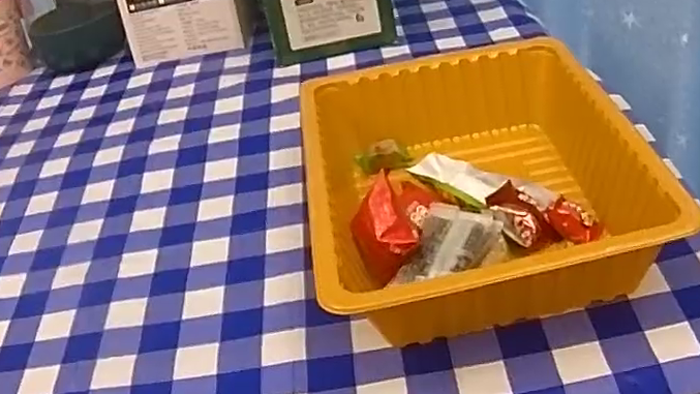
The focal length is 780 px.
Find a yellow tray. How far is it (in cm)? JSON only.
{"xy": [517, 112], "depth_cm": 62.8}
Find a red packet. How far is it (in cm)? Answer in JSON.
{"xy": [386, 237], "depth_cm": 47.4}
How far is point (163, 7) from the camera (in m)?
0.813
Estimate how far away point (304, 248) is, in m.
0.546
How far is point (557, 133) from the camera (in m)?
0.596
